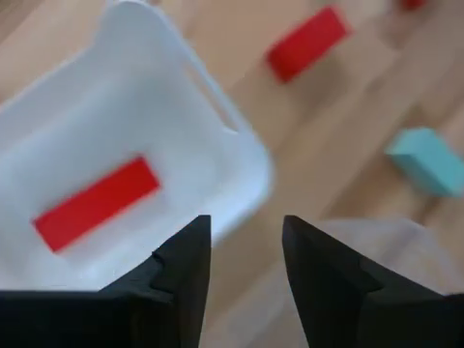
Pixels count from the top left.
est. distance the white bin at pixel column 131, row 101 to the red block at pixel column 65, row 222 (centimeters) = 10.7
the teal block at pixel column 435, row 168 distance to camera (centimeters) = 27.0
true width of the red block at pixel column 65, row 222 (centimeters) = 3.0
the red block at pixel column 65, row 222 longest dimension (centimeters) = 9.4
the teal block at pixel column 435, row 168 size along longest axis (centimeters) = 7.5
